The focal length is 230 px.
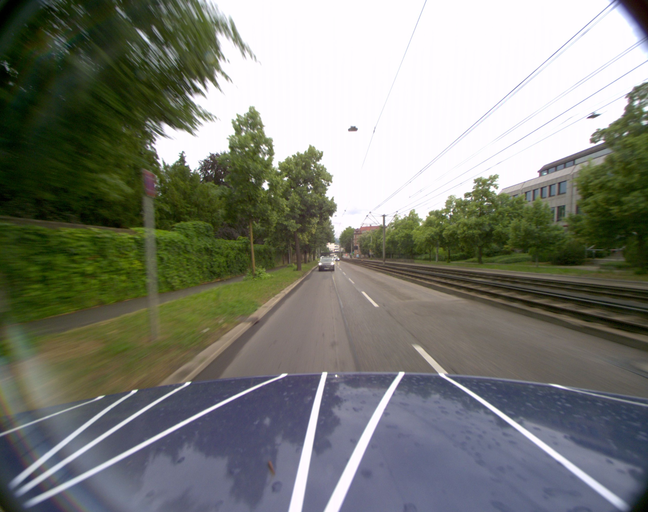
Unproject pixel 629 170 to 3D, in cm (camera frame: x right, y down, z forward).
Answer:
(1762, -508, 1320)

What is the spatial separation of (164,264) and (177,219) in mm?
12382

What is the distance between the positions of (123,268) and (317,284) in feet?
28.6

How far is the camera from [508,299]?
27.1 ft

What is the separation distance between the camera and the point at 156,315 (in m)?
6.19

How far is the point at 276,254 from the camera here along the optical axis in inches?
1283

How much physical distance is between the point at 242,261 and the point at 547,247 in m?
28.1

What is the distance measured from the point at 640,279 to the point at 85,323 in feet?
88.6

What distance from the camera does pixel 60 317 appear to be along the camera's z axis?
6.01 meters

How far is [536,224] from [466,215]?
9.38m

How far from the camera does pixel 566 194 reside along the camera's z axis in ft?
99.0

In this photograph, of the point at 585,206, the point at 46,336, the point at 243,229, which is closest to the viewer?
the point at 46,336

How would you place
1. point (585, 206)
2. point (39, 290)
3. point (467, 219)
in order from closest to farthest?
point (39, 290) → point (585, 206) → point (467, 219)

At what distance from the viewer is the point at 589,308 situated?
613 cm

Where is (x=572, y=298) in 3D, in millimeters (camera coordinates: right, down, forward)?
(8278, 1330, 7626)

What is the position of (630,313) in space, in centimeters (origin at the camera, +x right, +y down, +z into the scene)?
(780, 140, 581)

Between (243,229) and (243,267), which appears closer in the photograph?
(243,267)

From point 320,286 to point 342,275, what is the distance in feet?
22.7

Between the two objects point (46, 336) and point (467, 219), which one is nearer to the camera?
point (46, 336)

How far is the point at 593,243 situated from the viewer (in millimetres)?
15924

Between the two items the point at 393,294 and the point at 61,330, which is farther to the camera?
the point at 393,294

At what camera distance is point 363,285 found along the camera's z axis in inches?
498

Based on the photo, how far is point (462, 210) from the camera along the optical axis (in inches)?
1264
